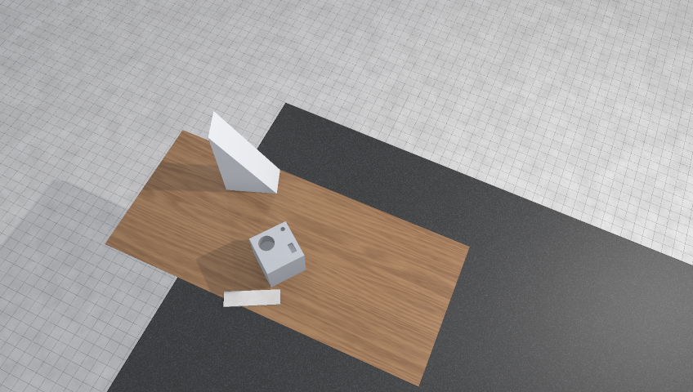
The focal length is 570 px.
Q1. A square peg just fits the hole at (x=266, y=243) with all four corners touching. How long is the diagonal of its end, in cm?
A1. 2.9

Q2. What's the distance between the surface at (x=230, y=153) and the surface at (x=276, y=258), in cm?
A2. 20.4

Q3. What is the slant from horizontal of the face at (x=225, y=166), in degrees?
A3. 90

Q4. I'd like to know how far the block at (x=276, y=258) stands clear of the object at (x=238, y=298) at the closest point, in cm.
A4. 0.5

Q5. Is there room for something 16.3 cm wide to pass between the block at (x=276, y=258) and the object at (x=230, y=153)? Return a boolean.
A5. false

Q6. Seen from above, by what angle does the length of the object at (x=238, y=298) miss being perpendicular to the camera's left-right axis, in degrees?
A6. 83

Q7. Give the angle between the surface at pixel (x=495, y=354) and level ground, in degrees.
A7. 0

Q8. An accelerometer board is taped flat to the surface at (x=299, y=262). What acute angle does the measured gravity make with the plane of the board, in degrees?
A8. 1

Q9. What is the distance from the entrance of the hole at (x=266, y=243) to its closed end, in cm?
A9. 2.6

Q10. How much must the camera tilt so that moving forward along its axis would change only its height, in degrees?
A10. 26

